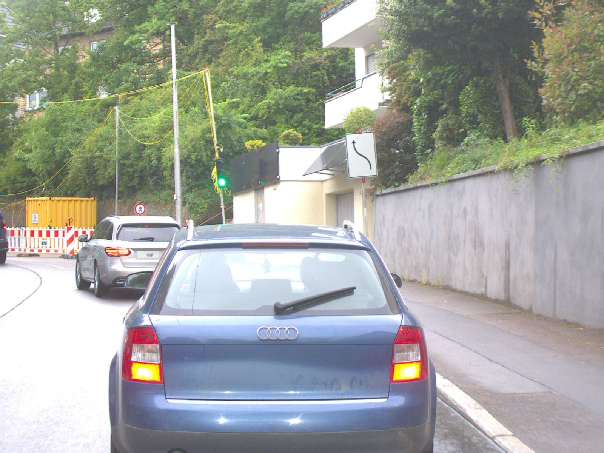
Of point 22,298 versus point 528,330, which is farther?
point 22,298

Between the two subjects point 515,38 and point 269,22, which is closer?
point 515,38

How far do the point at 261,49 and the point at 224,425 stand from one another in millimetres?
47729

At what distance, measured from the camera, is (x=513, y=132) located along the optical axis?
22.7m

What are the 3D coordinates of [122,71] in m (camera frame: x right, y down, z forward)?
(-8.35, -7.14, 59.98)

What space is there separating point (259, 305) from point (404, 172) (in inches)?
854

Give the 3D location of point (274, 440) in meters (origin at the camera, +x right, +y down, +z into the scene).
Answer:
(-0.12, 0.97, 5.92)

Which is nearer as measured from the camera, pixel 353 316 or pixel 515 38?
pixel 353 316

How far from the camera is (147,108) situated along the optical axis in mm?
55000

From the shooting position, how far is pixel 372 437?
603cm

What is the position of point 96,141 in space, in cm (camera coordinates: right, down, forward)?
(-882, -363, 5555)

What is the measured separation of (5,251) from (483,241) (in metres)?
24.1

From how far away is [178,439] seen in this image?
5.92m

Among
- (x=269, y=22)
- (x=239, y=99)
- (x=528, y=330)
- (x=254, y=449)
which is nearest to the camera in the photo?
(x=254, y=449)

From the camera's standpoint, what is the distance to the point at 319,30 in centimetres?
5140

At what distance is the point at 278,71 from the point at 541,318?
34.6m

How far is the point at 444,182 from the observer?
2226 centimetres

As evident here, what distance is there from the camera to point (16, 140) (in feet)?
219

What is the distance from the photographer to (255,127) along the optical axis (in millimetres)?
48061

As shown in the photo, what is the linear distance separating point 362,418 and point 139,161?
47459mm

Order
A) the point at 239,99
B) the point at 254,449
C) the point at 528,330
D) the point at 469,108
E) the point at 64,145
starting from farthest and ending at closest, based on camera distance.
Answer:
the point at 64,145
the point at 239,99
the point at 469,108
the point at 528,330
the point at 254,449

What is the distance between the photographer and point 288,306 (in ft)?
20.2

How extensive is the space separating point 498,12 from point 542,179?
5.33 meters
